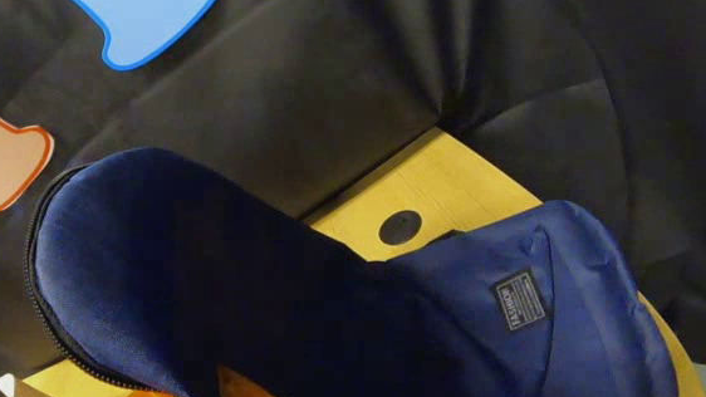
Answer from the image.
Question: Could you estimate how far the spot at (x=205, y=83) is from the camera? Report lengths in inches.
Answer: 15.4in

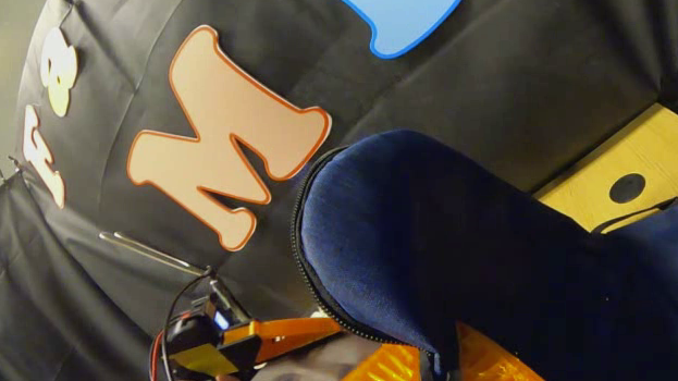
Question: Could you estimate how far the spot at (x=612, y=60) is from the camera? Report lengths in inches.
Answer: 12.9in

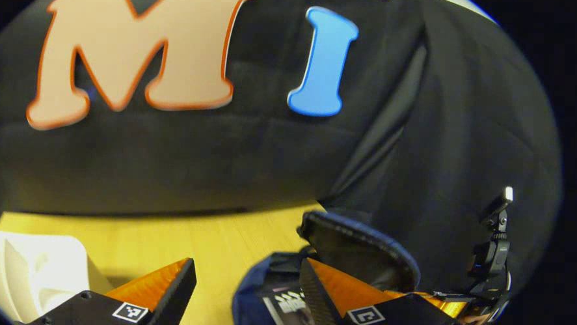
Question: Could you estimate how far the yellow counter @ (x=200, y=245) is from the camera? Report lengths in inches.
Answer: 17.5in

